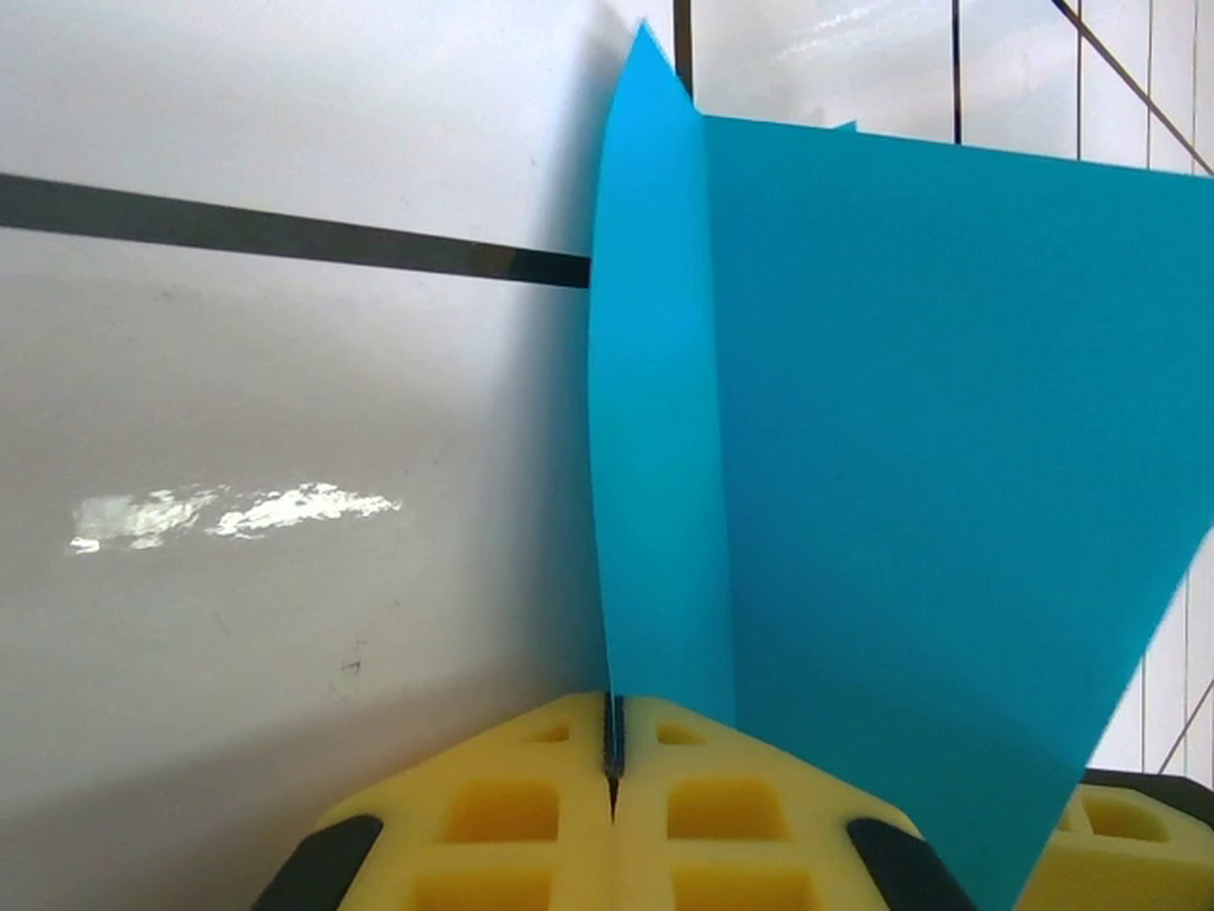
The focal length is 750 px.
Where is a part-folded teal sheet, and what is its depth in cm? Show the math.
Pixel: (903, 374)
Opposite edges: (591, 408), (1185, 569)
Size in pixels = sqrt((1185 - 591)**2 + (569 - 408)**2) = 615 px
Real size ~ 7.3 cm
Distance from the camera = focal length * real size / size in pixels = 750 * 7.3 / 615 = 8.9 cm
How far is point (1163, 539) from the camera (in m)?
0.09
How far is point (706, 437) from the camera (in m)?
0.11
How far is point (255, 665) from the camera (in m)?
0.07
